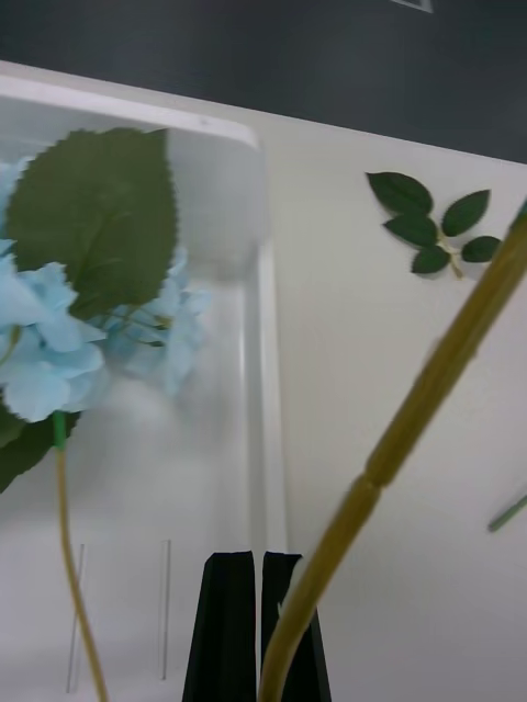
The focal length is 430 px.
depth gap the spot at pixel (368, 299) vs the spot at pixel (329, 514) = 7.6 cm
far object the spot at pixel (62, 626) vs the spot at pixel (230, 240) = the spot at pixel (230, 240)
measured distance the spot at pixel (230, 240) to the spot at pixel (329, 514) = 21.7 cm
